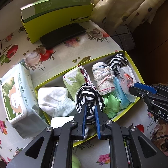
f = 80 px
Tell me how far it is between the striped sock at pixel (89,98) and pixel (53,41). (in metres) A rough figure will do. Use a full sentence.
The estimated distance from pixel (53,41) to the striped sock at pixel (89,98) is 0.22 metres.
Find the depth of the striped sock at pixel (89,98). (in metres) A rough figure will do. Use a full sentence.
The striped sock at pixel (89,98) appears at a camera distance of 0.13 metres.
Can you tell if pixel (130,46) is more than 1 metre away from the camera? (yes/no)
no
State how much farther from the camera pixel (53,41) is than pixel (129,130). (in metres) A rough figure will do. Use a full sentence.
The depth gap between pixel (129,130) and the farther pixel (53,41) is 0.16 metres.
